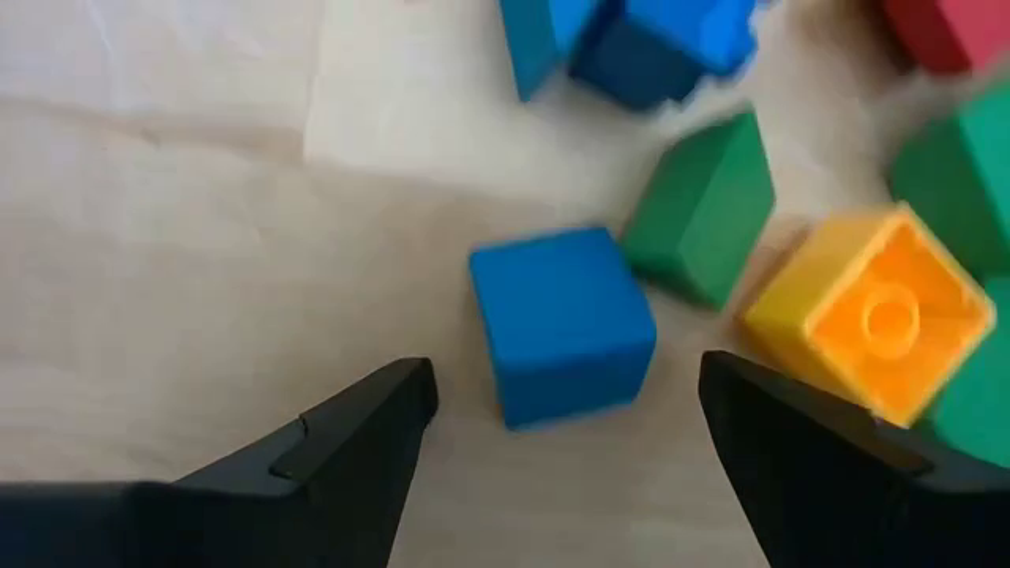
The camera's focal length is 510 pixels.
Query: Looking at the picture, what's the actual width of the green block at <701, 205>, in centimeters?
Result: 2.6
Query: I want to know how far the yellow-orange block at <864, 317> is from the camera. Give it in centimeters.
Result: 10.0
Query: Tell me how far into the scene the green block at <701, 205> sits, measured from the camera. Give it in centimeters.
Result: 9.2
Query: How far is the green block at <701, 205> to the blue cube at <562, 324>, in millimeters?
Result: 33
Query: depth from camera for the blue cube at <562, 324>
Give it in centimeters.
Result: 9.7
